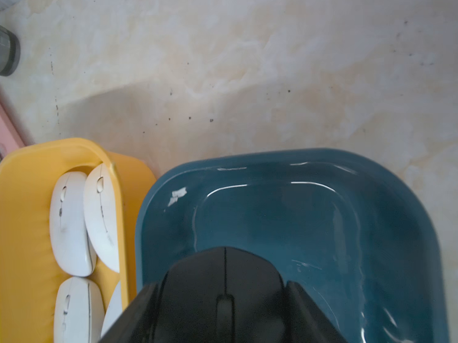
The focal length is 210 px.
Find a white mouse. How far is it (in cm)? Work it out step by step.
Position in the image: (73, 249)
Endpoints: (64, 174), (76, 275)
Size in pixels = sqrt((76 - 64)^2 + (275 - 174)^2) = 102 px
Real size: about 10.1 cm
Distance = focal length * real size / size in pixels = 210 * 10.1 / 102 = 20.8 cm
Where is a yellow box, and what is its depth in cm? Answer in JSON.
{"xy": [28, 276], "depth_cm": 20.4}
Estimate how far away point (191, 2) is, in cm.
19.7
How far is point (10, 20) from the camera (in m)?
0.290
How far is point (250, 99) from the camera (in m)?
0.179
